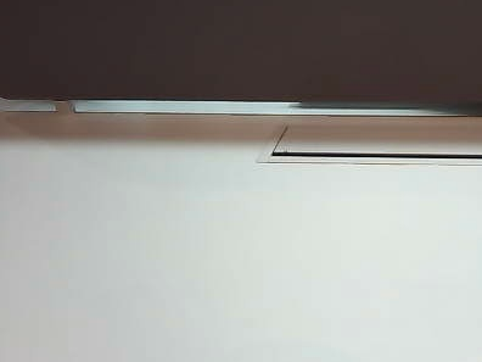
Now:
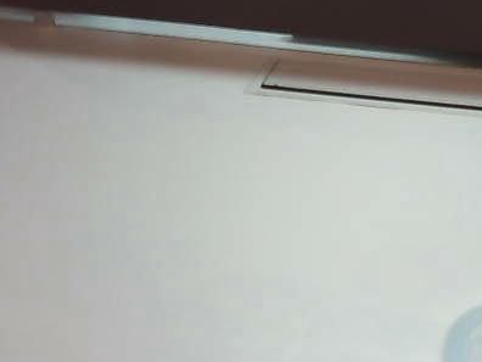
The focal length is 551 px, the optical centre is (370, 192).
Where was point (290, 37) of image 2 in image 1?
[298, 103]
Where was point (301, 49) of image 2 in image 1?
[310, 113]
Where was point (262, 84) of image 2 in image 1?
[272, 152]
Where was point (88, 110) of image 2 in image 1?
[110, 193]
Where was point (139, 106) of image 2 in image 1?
[158, 185]
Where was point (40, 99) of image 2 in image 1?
[65, 186]
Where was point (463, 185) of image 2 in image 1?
[472, 237]
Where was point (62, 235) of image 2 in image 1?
[92, 320]
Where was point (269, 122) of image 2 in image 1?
[281, 189]
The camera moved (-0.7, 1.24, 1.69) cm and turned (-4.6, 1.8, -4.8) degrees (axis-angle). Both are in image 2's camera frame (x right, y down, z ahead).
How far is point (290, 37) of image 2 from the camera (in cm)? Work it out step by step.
Same point in image 1: (298, 103)
Lens distortion: small
Corrected for the turn = (298, 103) rotated by (4.6, -1.8, 4.8) degrees = (289, 50)
Disparity in y = 50 - 37 = 13 px
Pixels from centre = 50 - 192 = -142 px
Depth = (focal length * move down - pixels from centre * move ahead) / disparity = (551 * 1.24 - (-142) * 1.69) / 13 = (683.24 - (-239.98)) / 13 = 923.22 / 13 = 71.0 cm
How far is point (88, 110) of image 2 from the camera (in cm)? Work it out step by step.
Same point in image 1: (110, 193)
Lens distortion: small
Corrected for the turn = (110, 193) rotated by (4.6, -1.8, 4.8) degrees = (90, 125)
Disparity in y = 125 - 110 = 15 px
Pixels from centre = 125 - 192 = -67 px
Depth = (focal length * move down - pixels from centre * move ahead) / disparity = (551 * 1.24 - (-67) * 1.69) / 15 = (683.24 - (-113.23)) / 15 = 796.47 / 15 = 53.1 cm
